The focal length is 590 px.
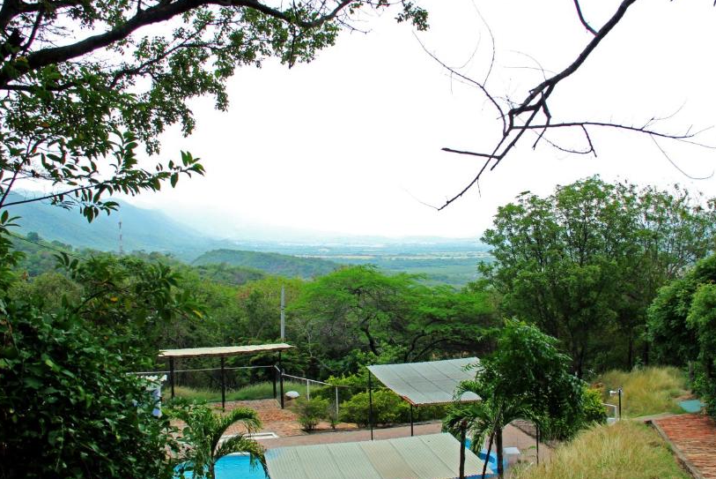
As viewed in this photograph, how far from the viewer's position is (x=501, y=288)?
20283mm

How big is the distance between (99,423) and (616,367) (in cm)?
2150

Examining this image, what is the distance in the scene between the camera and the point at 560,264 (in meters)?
18.3

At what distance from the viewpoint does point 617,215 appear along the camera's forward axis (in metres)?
19.5

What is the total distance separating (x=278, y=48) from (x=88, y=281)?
5.21 metres

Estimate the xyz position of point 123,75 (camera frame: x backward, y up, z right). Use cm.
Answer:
(-694, 188, -269)

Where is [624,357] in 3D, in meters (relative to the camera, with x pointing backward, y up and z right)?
(-20.86, -4.26, 9.63)

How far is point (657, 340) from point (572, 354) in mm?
5556

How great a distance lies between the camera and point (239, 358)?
24251 mm

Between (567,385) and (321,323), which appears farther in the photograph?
(321,323)

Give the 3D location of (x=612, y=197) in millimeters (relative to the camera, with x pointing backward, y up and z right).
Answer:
(-19867, 1435, 8678)

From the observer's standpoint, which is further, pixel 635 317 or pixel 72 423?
pixel 635 317

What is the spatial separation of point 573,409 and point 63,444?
6.10 meters

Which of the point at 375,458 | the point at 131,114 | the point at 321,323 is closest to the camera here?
the point at 131,114

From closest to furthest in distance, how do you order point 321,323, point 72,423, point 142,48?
point 72,423
point 142,48
point 321,323

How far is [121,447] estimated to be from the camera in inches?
91.9

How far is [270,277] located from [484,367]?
88.8 ft

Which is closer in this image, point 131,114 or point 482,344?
point 131,114

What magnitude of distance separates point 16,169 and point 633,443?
917 cm

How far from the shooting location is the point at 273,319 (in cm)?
2626

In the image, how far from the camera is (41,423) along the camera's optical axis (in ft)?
6.70

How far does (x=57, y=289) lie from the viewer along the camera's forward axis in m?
21.7

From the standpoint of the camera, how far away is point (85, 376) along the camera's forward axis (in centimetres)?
232
